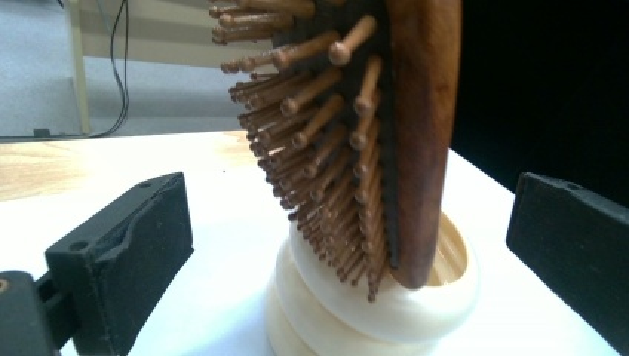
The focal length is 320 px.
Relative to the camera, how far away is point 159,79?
1508 millimetres

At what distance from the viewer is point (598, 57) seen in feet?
2.33

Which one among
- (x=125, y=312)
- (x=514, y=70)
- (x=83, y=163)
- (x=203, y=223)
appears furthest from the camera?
(x=514, y=70)

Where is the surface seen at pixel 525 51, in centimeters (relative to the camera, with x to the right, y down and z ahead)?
(55.0, -33.1, 83.1)

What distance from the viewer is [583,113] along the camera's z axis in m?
0.73

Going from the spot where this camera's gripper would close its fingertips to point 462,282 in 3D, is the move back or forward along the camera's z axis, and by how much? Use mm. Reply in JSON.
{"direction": "forward", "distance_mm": 38}

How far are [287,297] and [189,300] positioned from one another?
77 millimetres

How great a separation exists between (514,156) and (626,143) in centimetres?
22.3

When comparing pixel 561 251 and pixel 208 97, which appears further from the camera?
pixel 208 97

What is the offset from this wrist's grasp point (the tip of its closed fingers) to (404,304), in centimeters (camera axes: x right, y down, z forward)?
(2.8, 5.2, 2.5)

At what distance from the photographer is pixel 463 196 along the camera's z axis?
424 millimetres

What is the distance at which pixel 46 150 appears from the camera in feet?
0.95

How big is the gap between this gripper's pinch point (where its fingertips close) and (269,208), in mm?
194

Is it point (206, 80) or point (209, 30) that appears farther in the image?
point (206, 80)

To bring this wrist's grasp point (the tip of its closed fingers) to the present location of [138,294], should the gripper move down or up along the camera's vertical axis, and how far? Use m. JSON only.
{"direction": "down", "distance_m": 0.023}

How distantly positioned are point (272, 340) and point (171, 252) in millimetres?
132

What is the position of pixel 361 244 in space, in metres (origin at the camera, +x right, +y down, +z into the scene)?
(0.016, 0.022, 0.110)

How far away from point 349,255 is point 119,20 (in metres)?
1.39

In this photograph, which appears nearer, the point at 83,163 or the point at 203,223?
the point at 203,223

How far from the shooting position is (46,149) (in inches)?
11.54

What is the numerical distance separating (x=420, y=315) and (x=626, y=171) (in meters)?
0.80

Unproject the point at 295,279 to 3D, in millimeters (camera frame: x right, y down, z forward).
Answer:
(-10, 52, 165)

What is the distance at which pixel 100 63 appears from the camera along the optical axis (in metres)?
1.24

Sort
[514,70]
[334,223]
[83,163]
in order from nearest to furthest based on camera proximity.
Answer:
[334,223] < [83,163] < [514,70]

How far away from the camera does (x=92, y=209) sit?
238 mm

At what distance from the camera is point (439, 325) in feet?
0.46
